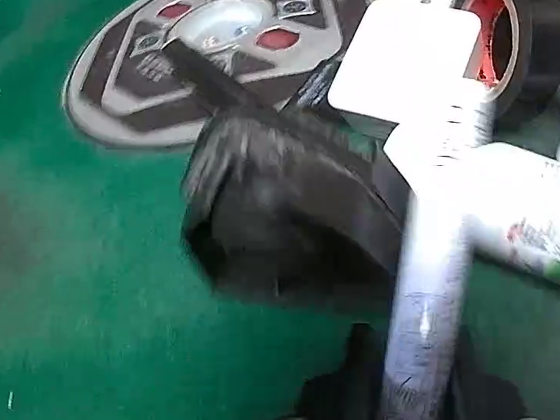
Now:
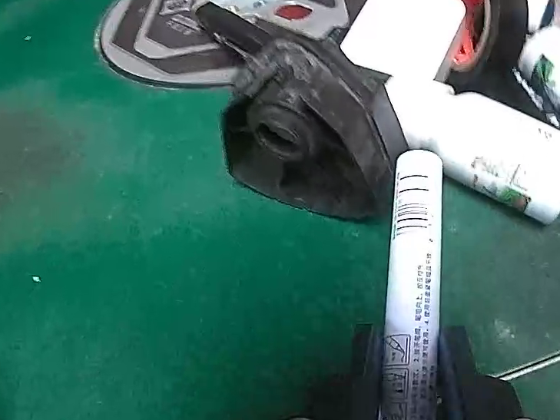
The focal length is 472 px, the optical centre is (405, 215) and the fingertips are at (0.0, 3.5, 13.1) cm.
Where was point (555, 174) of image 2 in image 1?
out of view
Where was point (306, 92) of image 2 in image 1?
[280, 186]
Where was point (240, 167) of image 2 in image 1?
[214, 280]
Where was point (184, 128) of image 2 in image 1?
[157, 203]
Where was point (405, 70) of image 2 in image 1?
[414, 113]
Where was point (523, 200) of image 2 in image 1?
out of view
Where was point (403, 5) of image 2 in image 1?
[404, 27]
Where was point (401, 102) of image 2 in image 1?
[413, 164]
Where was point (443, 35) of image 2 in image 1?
[458, 63]
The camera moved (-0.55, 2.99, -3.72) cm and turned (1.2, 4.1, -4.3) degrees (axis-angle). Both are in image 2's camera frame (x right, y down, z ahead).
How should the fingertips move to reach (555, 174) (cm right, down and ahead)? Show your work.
Same point in image 1: out of view, so can't triangulate
Depth ≈ 16.0 cm
Right of the camera ≈ 5.3 cm
Down from the camera ≈ -1.5 cm
From the fingertips = (right, down, depth) - fingertips = (5.3, -1.5, 16.0) - (0.0, 3.5, 13.1) = (5.3, -5.0, 2.9) cm
Between the fingers? no
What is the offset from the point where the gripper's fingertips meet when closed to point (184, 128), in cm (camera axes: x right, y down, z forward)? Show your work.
Same point in image 1: (157, 203)
Lens distortion: large, but it has little effect on this depth
Without the rotation = (157, 203) rotated by (-1.2, -4.1, 4.3) degrees = (114, 192)
Shift in x = 114 - 184 = -70 px
Pixels from centre = 114 - 405 = -291 px
Depth = (focal length · move right - pixels from centre · move ahead) / shift = (472 · (-0.55) - (-291) · (-3.72)) / (-70) = (-259.6 - 1082.52) / (-70) = -1342.12 / (-70) = 19.2 cm
Right of the camera ≈ -9.9 cm
Down from the camera ≈ -3.9 cm
From the fingertips = (right, down, depth) - fingertips = (-9.9, -3.9, 19.2) - (0.0, 3.5, 13.1) = (-9.9, -7.4, 6.1) cm
Between the fingers? no
